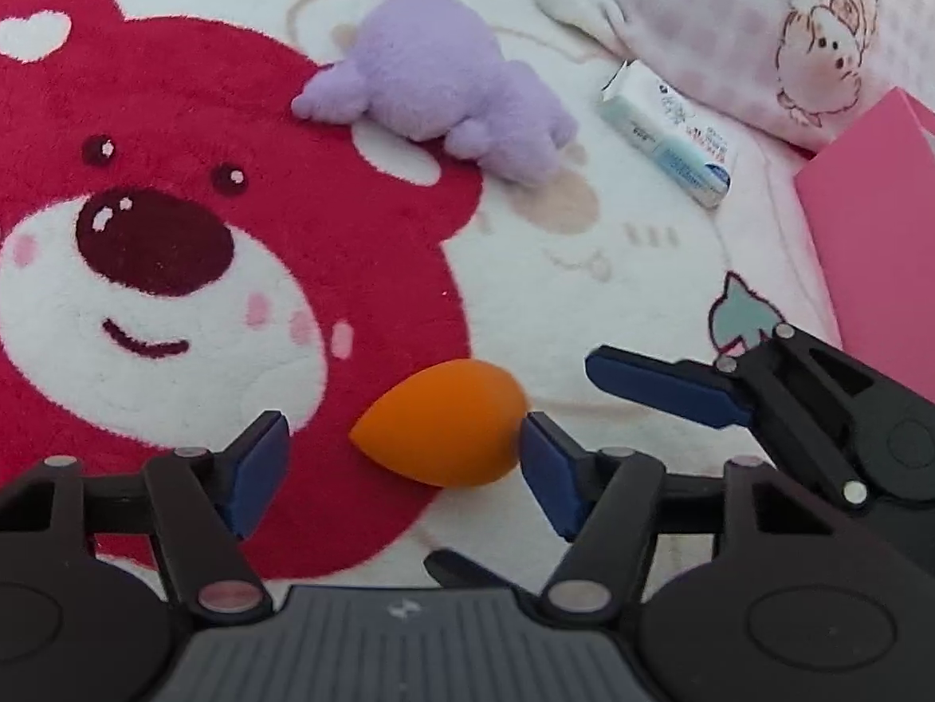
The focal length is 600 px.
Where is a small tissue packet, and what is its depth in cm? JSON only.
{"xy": [670, 136], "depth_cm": 27.4}
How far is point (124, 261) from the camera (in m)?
0.179
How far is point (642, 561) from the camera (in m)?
0.068
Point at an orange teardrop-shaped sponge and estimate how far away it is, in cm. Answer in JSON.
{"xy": [443, 431], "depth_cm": 16.6}
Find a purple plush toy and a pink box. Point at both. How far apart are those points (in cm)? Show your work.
Purple plush toy: pixel (435, 80), depth ~ 22.2 cm
Pink box: pixel (897, 272), depth ~ 25.3 cm
Offset across the image ~ 28.0 cm
Depth offset = 25.3 - 22.2 = 3.1 cm
Straight-line distance = sqrt(offset across the image**2 + depth offset**2) = sqrt(28.0**2 + 3.1**2) = 28.2 cm
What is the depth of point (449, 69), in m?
0.224
